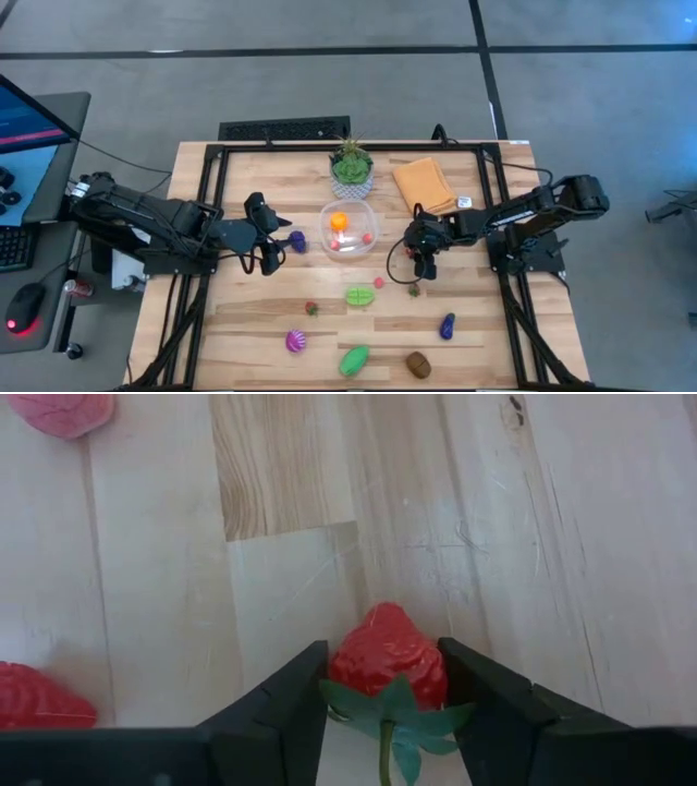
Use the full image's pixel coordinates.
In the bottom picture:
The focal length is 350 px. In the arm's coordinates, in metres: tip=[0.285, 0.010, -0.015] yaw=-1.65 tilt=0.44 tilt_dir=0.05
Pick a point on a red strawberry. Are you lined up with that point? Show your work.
Red strawberry: pixel (388, 658)
Where the gripper would land: (383, 652)
Error right in the picture ~ 0.001 m
Error up in the picture ~ 0.000 m
Picture right, in the arm's axes = (cos(yaw), sin(yaw)) = (cos(-1.65), sin(-1.65)) = (-0.079, -0.997)
Picture up, in the arm's axes = (-sin(yaw), cos(yaw)) = (0.997, -0.079)
Move = error right * picture right + error up * picture up = 0.001 * (-0.079, -0.997) + 0.000 * (0.997, -0.079) = (0.000, -0.001) m
Target = tip + move = (0.285, 0.010) + (0.000, -0.001) = (0.285, 0.009) m
Distance to move = sqrt(0.000**2 + (-0.001)**2) = 0.001 m
Lined up (within 0.02 m)? 0.001 < 0.02, so yes
